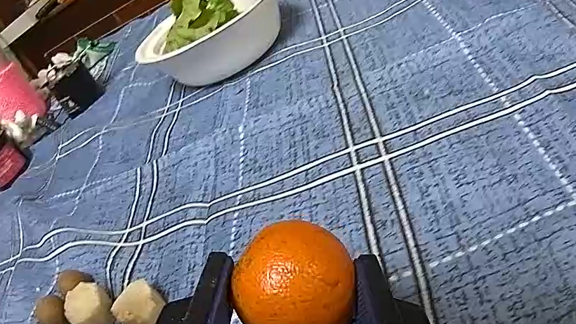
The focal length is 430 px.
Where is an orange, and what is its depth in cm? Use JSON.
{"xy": [296, 274], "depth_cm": 10.1}
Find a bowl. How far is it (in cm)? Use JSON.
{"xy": [229, 49], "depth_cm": 33.7}
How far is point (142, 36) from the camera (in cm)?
57.8
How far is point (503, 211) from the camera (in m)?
0.16
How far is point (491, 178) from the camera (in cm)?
17.7
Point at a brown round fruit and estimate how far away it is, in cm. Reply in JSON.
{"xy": [50, 306], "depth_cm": 21.7}
